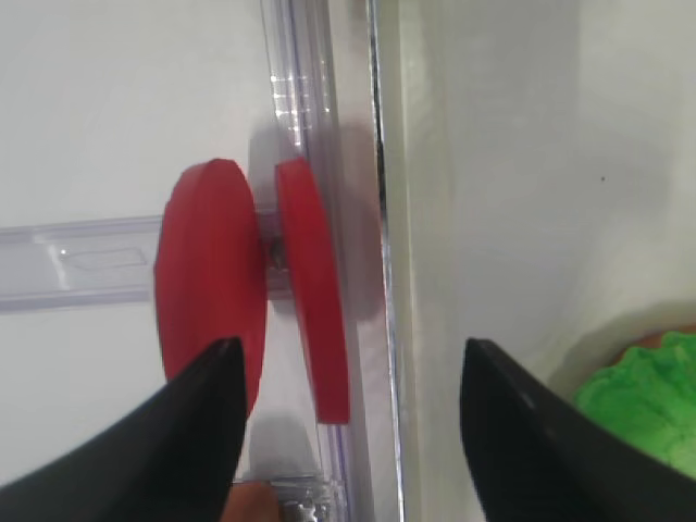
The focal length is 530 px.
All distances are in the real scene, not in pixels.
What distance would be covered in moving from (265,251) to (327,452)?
0.10 metres

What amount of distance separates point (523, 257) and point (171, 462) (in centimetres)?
16.2

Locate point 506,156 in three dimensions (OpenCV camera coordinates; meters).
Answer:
(0.057, -0.029, 0.193)

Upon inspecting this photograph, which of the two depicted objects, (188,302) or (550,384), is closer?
(188,302)

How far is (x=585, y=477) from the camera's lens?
68 millimetres

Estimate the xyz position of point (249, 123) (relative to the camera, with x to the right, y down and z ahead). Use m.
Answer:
(-0.036, -0.041, 0.195)

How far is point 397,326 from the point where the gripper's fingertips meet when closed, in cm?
9.7

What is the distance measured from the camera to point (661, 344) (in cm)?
19.2

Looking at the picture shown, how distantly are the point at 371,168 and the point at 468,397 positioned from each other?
104 mm

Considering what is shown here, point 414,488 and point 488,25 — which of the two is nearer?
point 488,25

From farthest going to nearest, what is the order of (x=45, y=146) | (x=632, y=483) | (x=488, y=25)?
1. (x=45, y=146)
2. (x=488, y=25)
3. (x=632, y=483)

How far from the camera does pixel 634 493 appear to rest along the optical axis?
6.4 cm

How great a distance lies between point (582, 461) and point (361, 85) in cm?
14.5

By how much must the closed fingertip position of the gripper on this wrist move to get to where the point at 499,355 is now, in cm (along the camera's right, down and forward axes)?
(2.9, -0.4, -1.3)

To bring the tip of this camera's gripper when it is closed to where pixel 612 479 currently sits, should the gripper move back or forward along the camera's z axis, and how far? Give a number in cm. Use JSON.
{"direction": "back", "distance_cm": 5.4}

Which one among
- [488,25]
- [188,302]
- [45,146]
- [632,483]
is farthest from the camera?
[45,146]

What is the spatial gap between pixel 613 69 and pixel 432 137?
6.4 cm

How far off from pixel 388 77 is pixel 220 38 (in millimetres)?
60

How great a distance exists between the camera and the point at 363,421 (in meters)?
0.23

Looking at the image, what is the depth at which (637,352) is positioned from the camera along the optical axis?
0.625 ft

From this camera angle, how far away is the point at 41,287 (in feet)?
0.72

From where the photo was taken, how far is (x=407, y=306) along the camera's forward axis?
0.703 ft

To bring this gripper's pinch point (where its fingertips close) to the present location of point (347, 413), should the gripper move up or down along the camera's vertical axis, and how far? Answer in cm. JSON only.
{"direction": "down", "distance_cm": 1.9}

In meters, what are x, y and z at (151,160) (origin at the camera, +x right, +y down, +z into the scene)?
(-0.074, -0.029, 0.200)

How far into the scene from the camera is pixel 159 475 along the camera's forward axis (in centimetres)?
7.0

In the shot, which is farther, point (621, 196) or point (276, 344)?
point (276, 344)

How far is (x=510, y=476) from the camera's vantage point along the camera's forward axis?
0.09m
